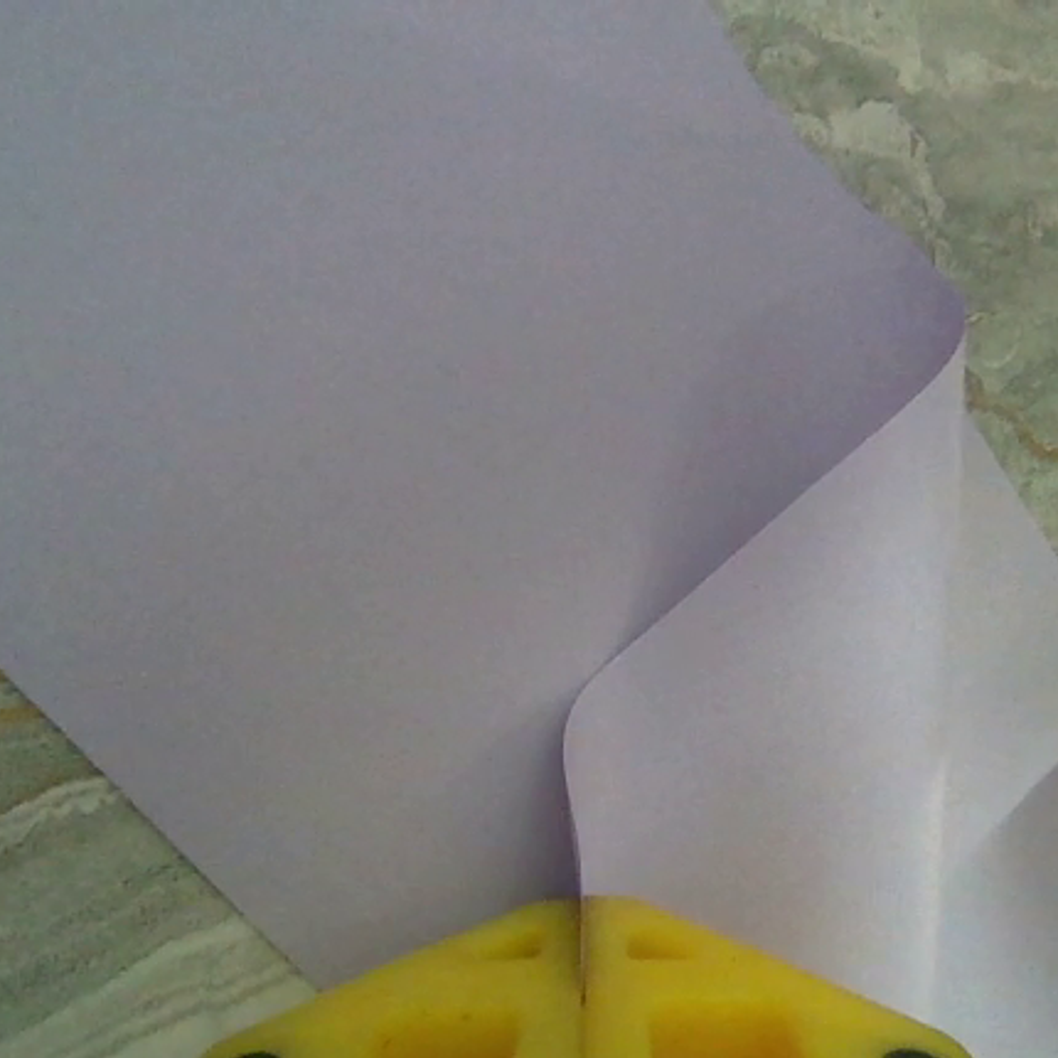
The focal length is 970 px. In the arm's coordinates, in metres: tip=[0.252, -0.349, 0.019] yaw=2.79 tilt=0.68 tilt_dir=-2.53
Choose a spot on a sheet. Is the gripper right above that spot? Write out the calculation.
Sheet: at (333, 419)
Where the gripper would land: (565, 947)
Gap right in the image ≈ -0.025 m
Gap up in the image ≈ 0.051 m
Image right, in the arm's axes = (cos(yaw), sin(yaw)) = (cos(2.79), sin(2.79)) = (-0.939, 0.344)
Image up, in the arm's axes = (-sin(yaw), cos(yaw)) = (-0.344, -0.939)
Move = gap right × image right + gap up × image up = -0.025 × (-0.939, 0.344) + 0.051 × (-0.344, -0.939) = (0.006, -0.056) m
Goal = tip + move = (0.252, -0.349) + (0.006, -0.056) = (0.258, -0.405) m
Distance to move = √(0.006² + (-0.056)²) = 0.056 m
Lined up (within 0.02 m)? 0.056 ≥ 0.02, so no
